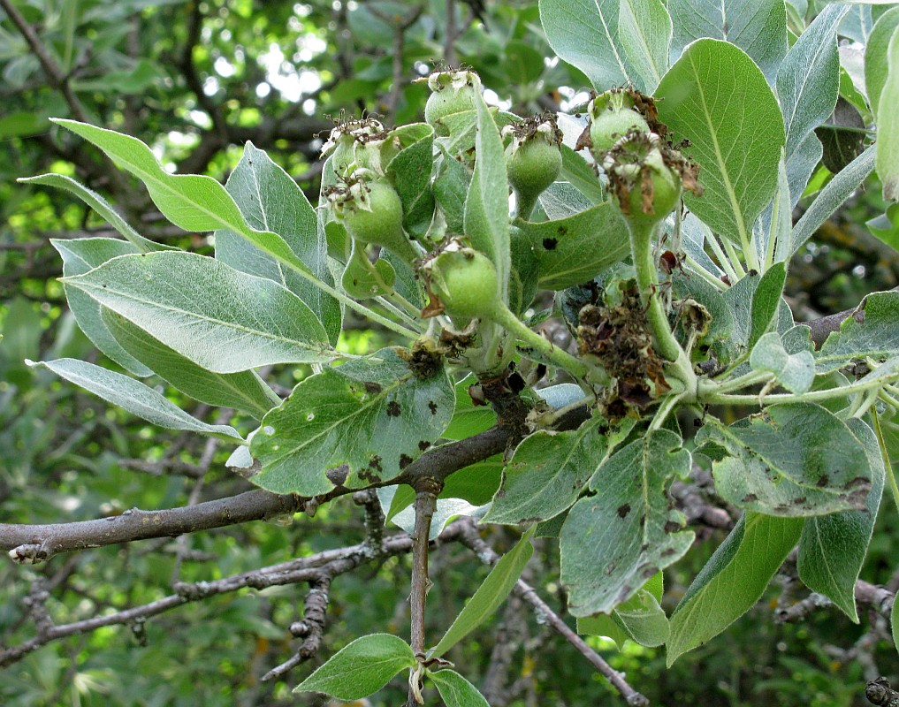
Camera distance of the small green fruit at (372, 214)? Answer in centimetres. Number only. Answer: 25.5
So how far away from us is the leaf with dark spots at (352, 425) in this picture? Answer in centimetres. Number only. Answer: 27.0
What is the distance between the camera and the green leaf underside at (209, 309)? Answer in centimetres. Number only. Answer: 26.5
I want to know how far pixel (554, 440) is from the camera. Answer in centimetres. Number only. Answer: 26.8
